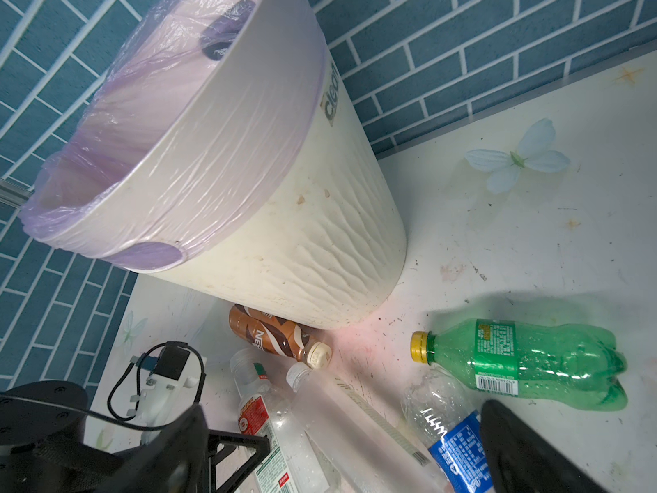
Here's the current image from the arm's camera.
Question: The green bottle at pixel (x=564, y=363) or the brown bottle at pixel (x=279, y=336): which is farther from the fingertips of the gripper?
Answer: The brown bottle.

Question: Does the green bottle at pixel (x=564, y=363) appear to the left or to the right of the blue label in the frame?
Answer: Right.

Question: On screen, must the green bottle at pixel (x=564, y=363) move down or up to reach the blue label?
Answer: Down.

Question: If the gripper moves 3.9 cm straight forward, do its fingertips undershoot the position level with the blue label? Reply YES or NO.
Answer: YES.

